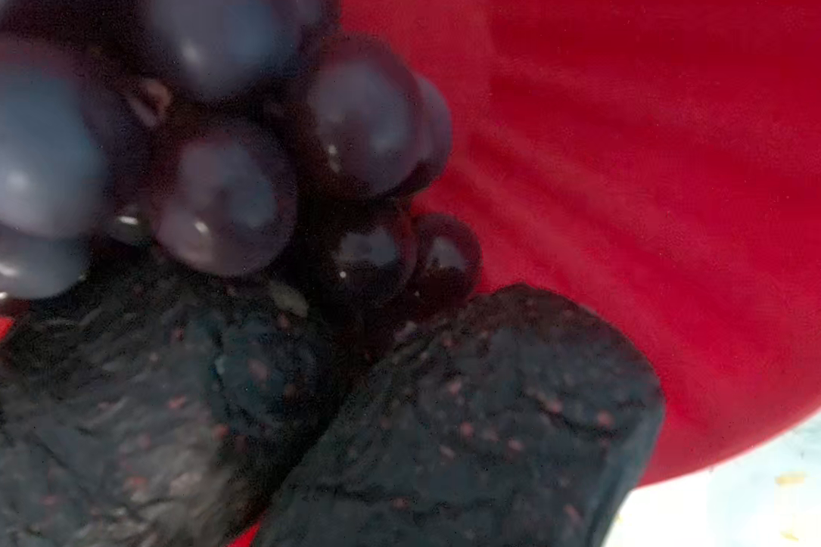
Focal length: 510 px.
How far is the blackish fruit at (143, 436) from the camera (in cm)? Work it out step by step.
Actual size ~ 4.5 cm
Edge pixels: (23, 316), (240, 533)
Size in pixels = sqrt((240 - 23)**2 + (533 - 316)**2) = 307 px
Depth = focal length * actual size / size in pixels = 510 * 4.5 / 307 = 7.5 cm
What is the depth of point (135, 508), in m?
0.072
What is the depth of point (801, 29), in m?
0.071
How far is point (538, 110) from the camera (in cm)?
9.9
